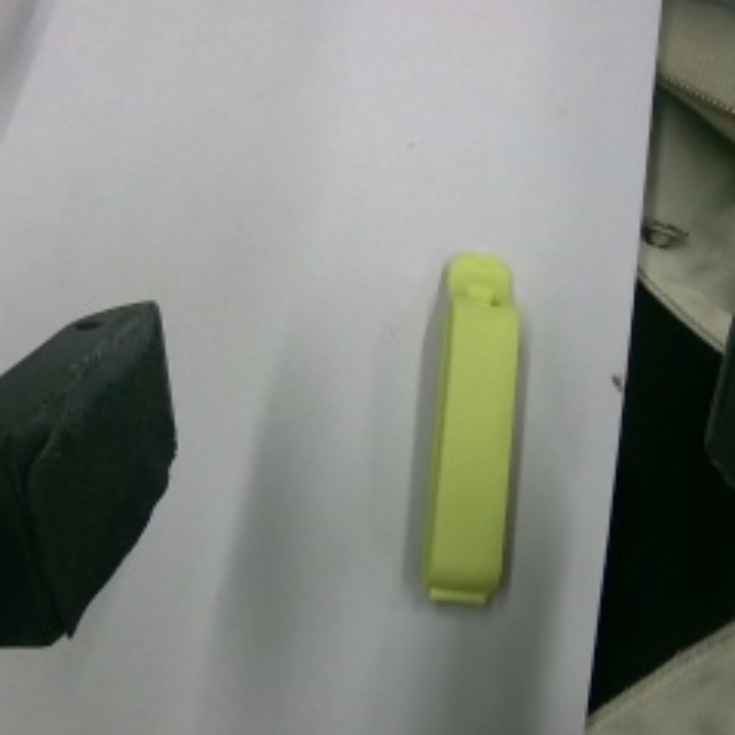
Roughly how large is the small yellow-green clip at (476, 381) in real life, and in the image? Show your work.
Real size ≈ 6.8 cm
Endpoints: (461, 601), (486, 256)
Size in the image = √((486 - 461)² + (601 - 256)²) = 346 px
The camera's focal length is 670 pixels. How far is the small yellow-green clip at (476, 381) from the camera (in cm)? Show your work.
Distance from the camera = focal length · real size / size in the image = 670 · 6.8 / 346 = 13.2 cm
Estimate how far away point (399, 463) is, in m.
0.13
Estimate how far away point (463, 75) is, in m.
0.15
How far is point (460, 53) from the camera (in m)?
0.15
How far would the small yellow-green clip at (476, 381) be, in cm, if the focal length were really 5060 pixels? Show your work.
Distance from the camera = focal length · real size / size in the image = 5060 · 6.8 / 346 = 99.4 cm
